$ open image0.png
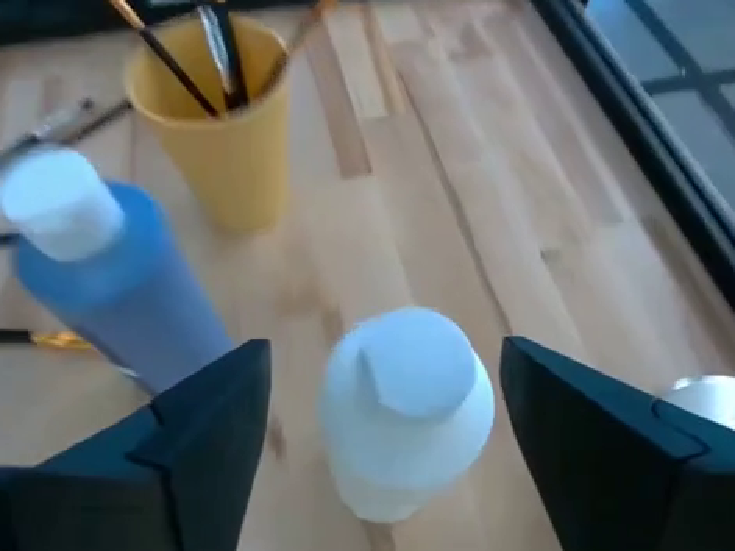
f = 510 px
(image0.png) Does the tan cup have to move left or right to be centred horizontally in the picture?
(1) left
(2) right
(2)
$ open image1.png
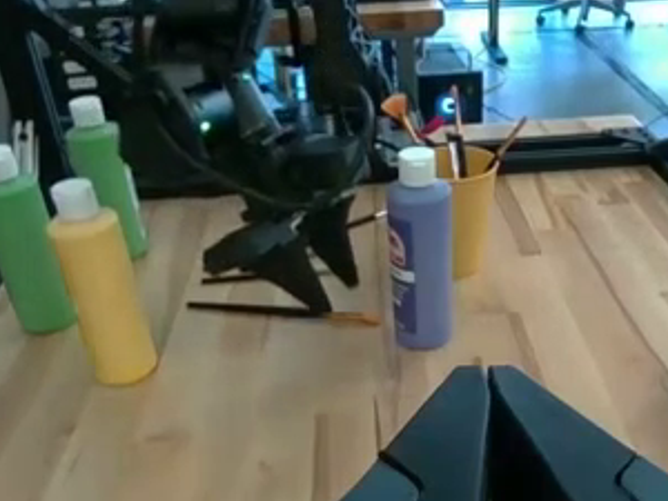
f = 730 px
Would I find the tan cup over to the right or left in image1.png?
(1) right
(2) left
(1)
